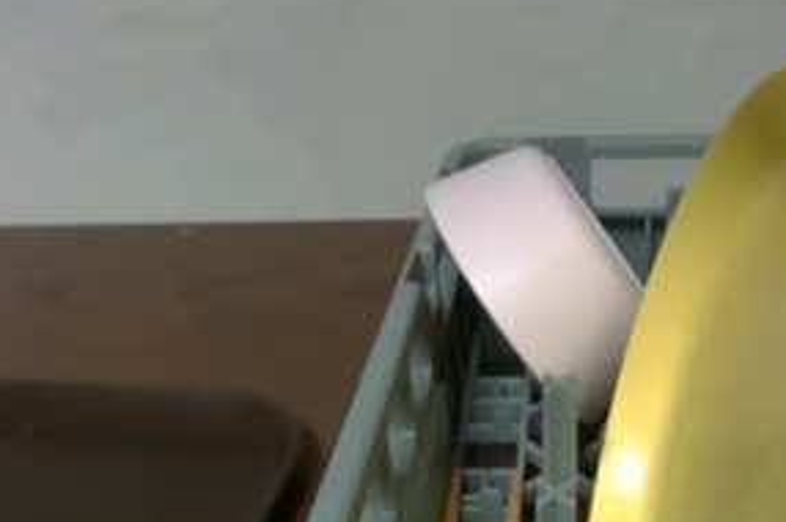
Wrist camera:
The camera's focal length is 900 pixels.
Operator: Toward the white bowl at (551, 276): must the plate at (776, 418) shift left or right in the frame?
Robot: left
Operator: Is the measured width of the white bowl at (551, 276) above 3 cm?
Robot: Yes
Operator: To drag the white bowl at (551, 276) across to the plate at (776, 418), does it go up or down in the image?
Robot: down
